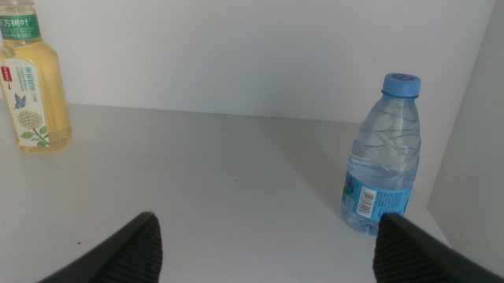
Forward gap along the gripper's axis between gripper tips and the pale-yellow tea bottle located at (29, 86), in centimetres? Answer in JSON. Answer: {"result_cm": 33.3}
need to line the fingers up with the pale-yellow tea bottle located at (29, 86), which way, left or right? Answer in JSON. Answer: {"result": "left"}
